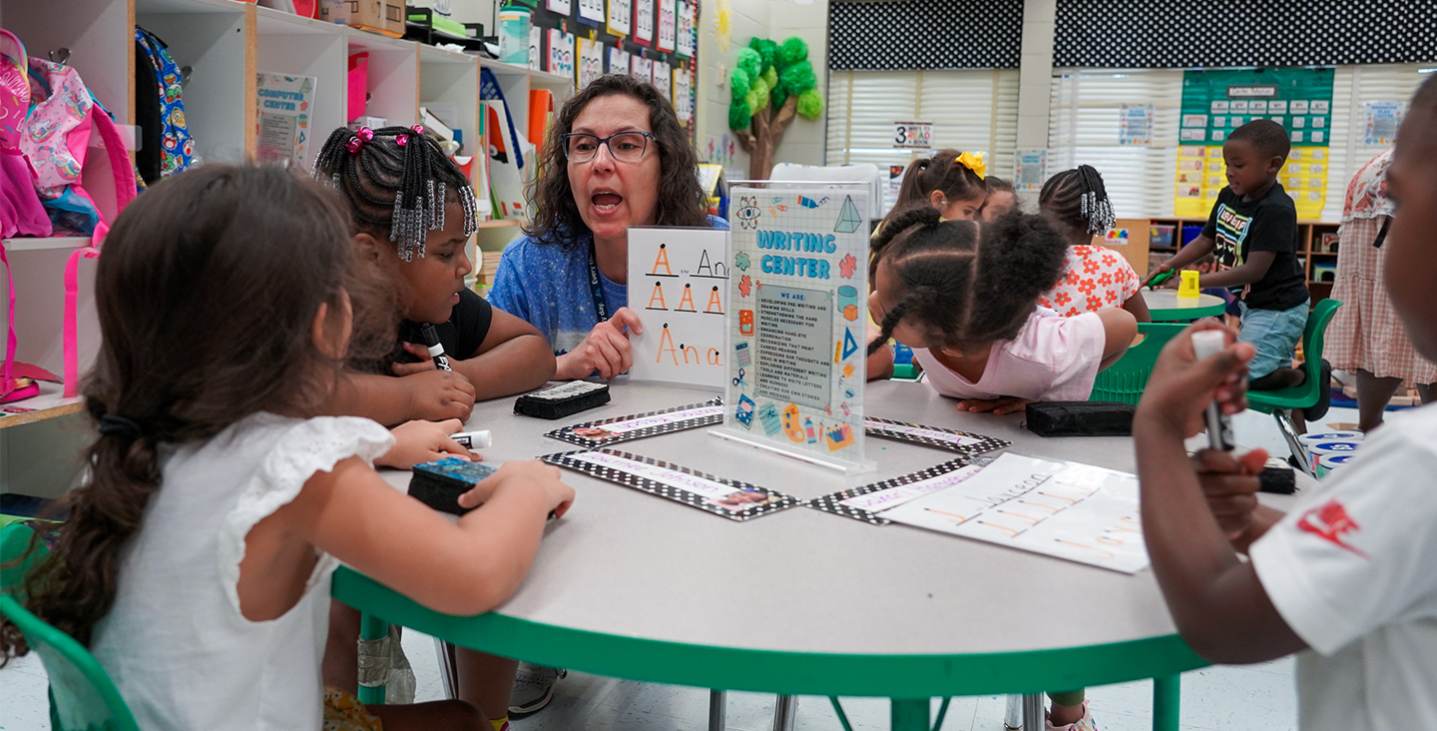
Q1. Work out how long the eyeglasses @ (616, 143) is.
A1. about 13 cm

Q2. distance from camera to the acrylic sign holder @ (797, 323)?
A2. about 138 cm

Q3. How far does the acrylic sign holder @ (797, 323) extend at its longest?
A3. about 29 cm

